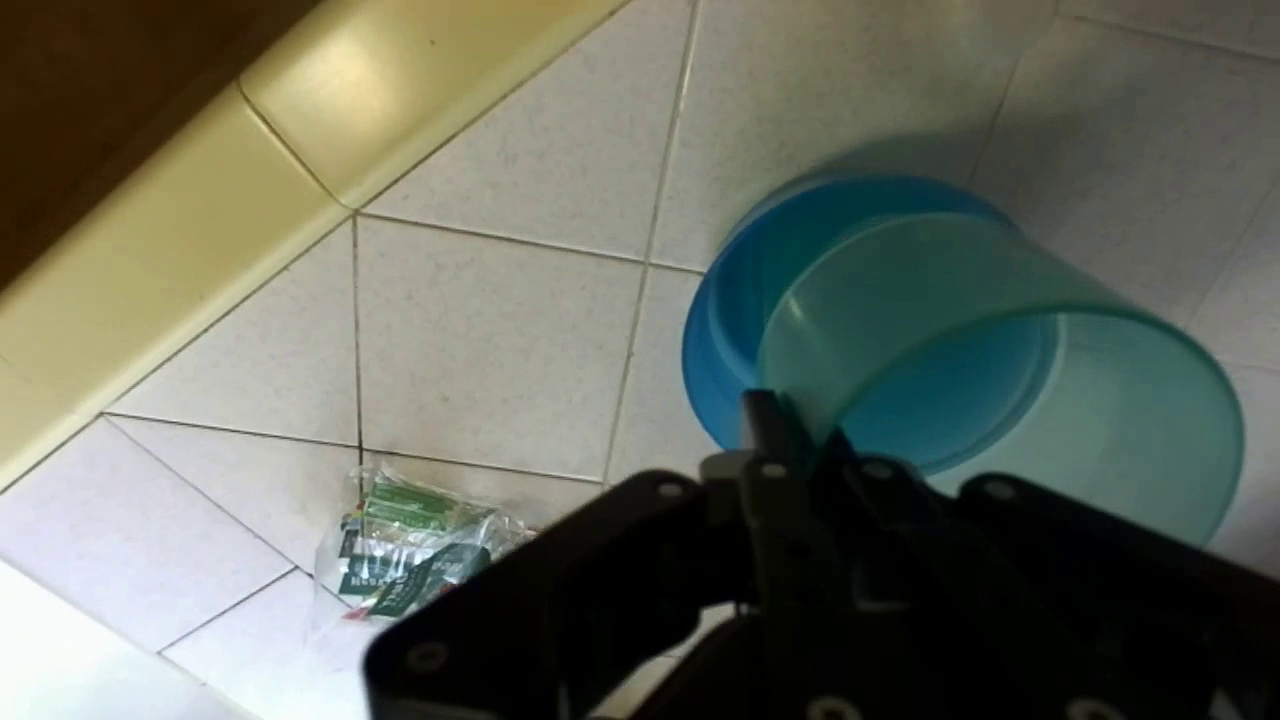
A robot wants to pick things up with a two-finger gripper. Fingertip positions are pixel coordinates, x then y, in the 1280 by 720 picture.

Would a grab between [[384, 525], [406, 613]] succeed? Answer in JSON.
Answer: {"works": true}

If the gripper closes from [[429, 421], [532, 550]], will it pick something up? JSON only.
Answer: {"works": false, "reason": "slips"}

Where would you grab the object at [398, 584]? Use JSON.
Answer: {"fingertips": [[325, 479], [439, 601]]}

